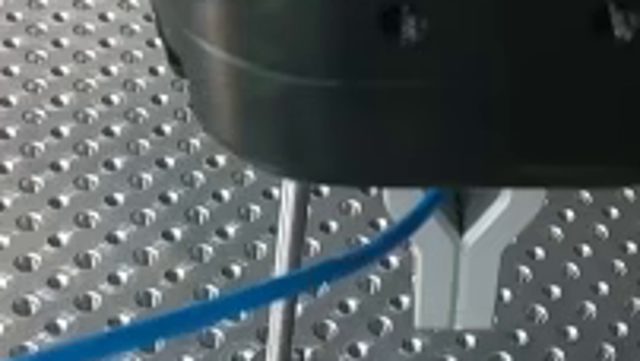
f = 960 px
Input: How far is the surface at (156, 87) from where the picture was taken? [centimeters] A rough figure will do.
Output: 43
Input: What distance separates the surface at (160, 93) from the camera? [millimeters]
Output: 424
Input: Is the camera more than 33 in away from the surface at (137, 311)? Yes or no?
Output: No
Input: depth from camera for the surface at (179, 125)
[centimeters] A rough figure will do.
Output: 41
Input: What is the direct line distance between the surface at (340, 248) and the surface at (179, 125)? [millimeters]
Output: 94
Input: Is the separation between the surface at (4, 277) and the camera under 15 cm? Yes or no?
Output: No
